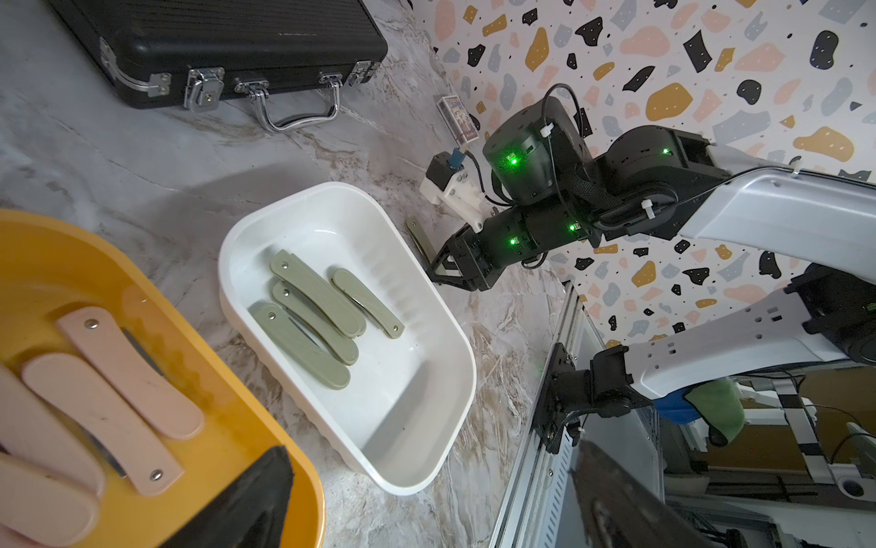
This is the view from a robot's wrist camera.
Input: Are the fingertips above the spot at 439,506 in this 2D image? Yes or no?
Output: Yes.
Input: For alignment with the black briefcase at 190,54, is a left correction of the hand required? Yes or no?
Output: Yes.
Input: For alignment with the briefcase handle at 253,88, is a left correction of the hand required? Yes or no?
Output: Yes.
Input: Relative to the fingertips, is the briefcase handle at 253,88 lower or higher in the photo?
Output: Higher.
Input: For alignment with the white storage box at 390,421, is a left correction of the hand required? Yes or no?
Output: Yes.
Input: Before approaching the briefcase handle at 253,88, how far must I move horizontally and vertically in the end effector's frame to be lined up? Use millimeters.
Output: Left: 166 millimeters; up: 112 millimeters.
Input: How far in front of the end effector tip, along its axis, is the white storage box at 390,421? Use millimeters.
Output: 159 millimeters.
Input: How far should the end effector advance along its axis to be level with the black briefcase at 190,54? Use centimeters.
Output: 21.1 centimeters.
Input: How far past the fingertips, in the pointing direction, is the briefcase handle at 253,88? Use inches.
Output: 10.6 inches.
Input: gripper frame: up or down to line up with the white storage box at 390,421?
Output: Down.
